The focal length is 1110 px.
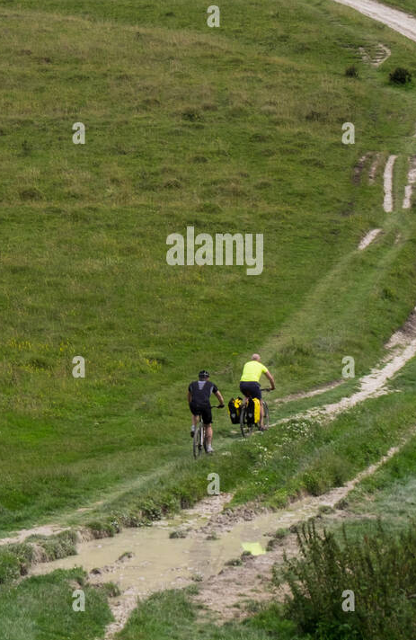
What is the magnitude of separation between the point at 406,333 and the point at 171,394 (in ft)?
35.5

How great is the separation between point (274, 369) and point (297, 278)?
10.0 metres

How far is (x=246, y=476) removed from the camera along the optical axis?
28.8 meters

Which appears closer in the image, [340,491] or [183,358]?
[340,491]

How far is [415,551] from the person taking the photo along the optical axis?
2001 centimetres

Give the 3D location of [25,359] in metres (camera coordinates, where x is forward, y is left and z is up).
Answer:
(38.11, 6.27, -1.34)

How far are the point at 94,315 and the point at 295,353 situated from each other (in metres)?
8.17

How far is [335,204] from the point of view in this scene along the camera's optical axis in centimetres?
5496

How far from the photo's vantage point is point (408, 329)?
42569 mm

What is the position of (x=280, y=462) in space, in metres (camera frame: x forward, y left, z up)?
(29.20, -1.91, -3.74)

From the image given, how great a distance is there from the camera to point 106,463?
29.9 meters

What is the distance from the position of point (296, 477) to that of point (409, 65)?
5127cm

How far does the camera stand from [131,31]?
78368 mm

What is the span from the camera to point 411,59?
7476 centimetres

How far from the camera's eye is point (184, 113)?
6455 centimetres

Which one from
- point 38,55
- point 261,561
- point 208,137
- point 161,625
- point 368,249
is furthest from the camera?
point 38,55

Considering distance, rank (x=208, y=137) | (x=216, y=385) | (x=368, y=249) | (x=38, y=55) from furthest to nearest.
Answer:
(x=38, y=55), (x=208, y=137), (x=368, y=249), (x=216, y=385)

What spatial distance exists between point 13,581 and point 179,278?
25540 millimetres

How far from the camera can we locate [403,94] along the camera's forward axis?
6916cm

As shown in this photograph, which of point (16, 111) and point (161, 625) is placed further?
point (16, 111)

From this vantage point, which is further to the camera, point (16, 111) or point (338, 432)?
point (16, 111)

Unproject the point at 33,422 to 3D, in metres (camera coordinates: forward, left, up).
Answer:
(33.62, 5.27, -3.08)

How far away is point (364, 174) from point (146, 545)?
37.2 meters
